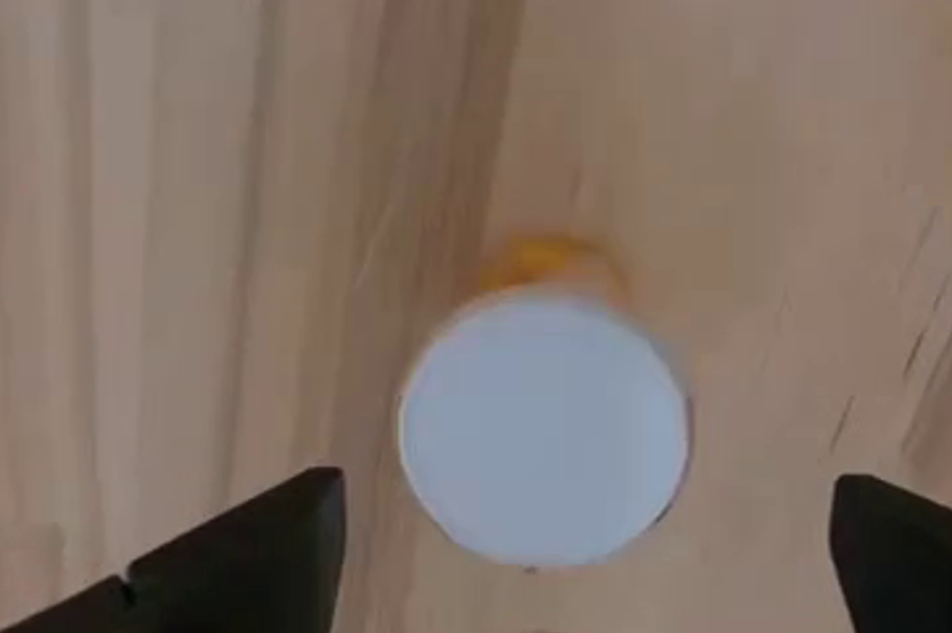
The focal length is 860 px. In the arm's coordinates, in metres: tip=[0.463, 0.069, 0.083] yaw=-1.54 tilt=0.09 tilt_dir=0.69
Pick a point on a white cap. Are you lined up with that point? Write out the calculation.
White cap: pixel (544, 425)
Going straight down, the gripper lands at: (601, 435)
Error right in the image: about -0.009 m
Error up in the image: about 0.001 m
Image right, in the arm's axes = (cos(yaw), sin(yaw)) = (cos(-1.54), sin(-1.54)) = (0.031, -1.000)
Image up, in the arm's axes = (-sin(yaw), cos(yaw)) = (1.000, 0.031)
Move = error right * image right + error up * image up = -0.009 * (0.031, -1.000) + 0.001 * (1.000, 0.031) = (0.001, 0.009) m
Target = tip + move = (0.463, 0.069) + (0.001, 0.009) = (0.464, 0.078) m
Length of the move = sqrt(0.001^2 + 0.009^2) = 0.009 m
Lined up (within 0.02 m)? 0.009 < 0.02, so yes
